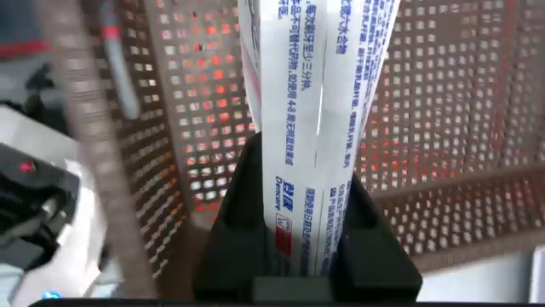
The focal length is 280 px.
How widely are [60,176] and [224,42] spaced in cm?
62.9

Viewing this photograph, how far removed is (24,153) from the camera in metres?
0.602

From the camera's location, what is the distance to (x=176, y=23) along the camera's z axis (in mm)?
223

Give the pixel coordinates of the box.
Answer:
(310, 128)

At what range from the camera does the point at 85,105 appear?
158mm

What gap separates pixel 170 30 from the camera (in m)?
0.224

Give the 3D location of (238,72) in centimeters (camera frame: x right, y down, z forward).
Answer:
(-3.0, -7.1, 24.3)

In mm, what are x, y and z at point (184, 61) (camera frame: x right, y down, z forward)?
(-74, -77, 233)

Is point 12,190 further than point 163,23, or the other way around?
point 12,190

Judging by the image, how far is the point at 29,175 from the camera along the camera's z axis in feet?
2.028

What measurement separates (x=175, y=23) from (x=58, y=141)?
0.573 metres

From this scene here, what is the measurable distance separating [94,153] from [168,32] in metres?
0.116

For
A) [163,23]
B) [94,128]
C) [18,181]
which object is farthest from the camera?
[18,181]

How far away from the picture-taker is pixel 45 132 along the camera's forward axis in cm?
60.7

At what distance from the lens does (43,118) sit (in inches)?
25.24

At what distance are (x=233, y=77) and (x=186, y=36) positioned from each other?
0.164 feet

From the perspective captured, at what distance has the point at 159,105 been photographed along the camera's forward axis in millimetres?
231
